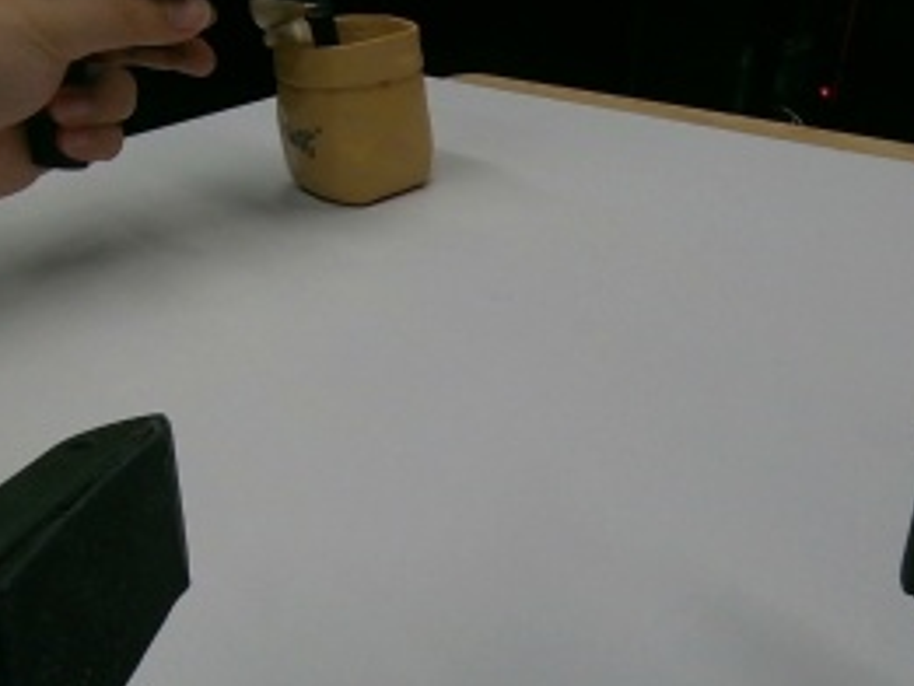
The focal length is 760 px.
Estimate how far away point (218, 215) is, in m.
0.39
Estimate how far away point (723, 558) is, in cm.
17.9
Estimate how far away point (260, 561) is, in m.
0.19
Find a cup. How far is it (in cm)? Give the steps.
Location: (348, 85)
Opposite edges: (278, 118), (424, 101)
Size in the image = sqrt((424 - 278)^2 + (118 - 101)^2) = 147 px
Real size: about 7.4 cm
Distance = focal length * real size / size in the image = 760 * 7.4 / 147 = 38.3 cm
